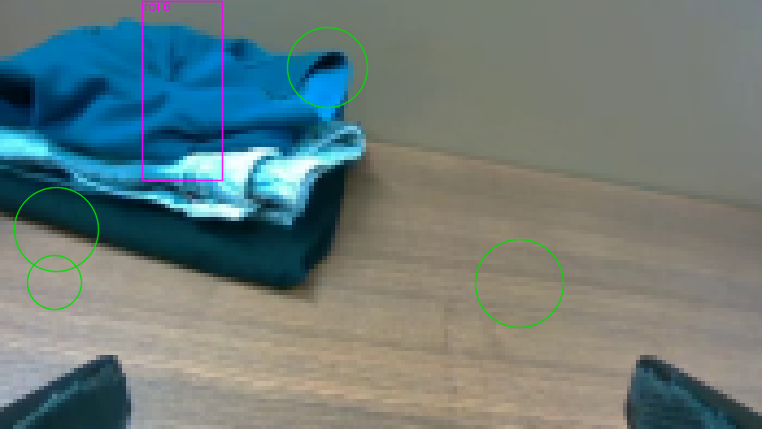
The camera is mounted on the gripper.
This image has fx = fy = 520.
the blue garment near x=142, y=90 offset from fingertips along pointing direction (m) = 0.317
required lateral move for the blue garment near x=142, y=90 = left
